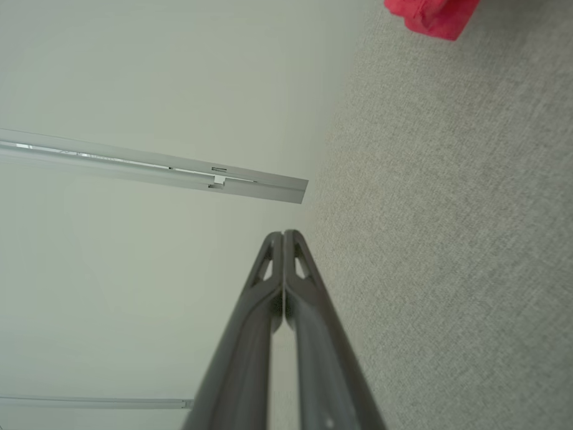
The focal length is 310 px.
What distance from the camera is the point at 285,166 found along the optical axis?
0.749m

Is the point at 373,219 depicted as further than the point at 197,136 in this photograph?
No

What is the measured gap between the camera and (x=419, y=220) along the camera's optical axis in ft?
0.647

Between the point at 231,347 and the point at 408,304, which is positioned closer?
the point at 231,347

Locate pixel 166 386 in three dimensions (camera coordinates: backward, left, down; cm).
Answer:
(-115.2, 46.2, 66.0)

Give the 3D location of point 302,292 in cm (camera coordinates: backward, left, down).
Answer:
(-7.7, -0.4, 1.9)

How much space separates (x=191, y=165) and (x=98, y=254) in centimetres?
36.2

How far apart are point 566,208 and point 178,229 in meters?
0.779

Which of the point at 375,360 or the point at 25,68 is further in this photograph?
the point at 25,68

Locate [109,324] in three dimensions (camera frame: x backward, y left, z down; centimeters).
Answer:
(-93.1, 55.6, 34.3)

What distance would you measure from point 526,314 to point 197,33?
0.649m

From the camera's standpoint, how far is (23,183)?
662 millimetres

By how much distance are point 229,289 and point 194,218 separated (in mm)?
273

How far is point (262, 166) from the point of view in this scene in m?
0.740

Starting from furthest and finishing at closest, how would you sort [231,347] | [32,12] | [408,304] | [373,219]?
[32,12] → [373,219] → [408,304] → [231,347]

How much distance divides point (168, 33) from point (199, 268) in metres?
0.587

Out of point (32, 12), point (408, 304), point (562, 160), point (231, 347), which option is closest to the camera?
point (231, 347)

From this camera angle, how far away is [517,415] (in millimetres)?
128

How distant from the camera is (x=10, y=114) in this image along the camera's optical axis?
59.8 cm

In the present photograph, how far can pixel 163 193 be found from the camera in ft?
2.403

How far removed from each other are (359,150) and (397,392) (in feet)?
0.647

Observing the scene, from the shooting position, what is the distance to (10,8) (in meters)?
0.506

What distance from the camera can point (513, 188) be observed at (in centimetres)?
14.3
